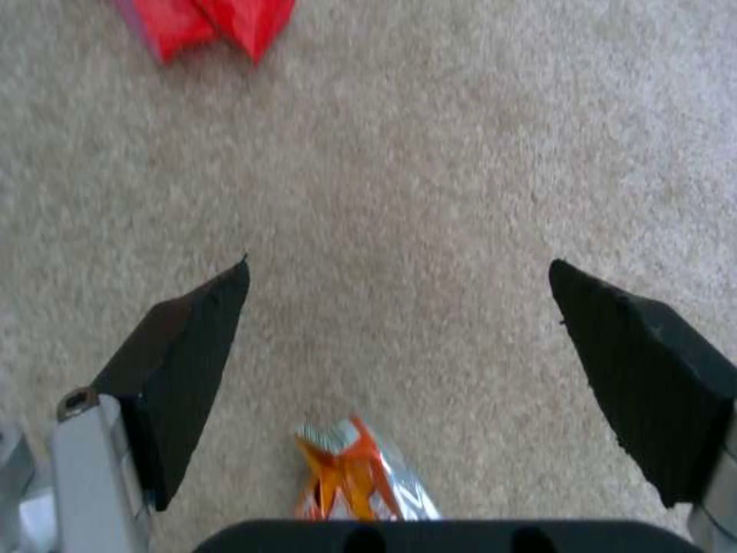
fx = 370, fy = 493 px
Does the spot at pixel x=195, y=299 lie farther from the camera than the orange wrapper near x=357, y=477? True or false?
False
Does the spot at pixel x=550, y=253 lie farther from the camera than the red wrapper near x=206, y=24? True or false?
True
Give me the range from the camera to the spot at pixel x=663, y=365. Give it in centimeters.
About 8.0 centimeters.
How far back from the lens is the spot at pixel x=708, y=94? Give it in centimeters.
I'd estimate 34.7 centimeters.
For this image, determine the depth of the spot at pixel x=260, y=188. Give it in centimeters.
Approximately 21.0 centimeters.
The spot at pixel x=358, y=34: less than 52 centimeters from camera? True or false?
True
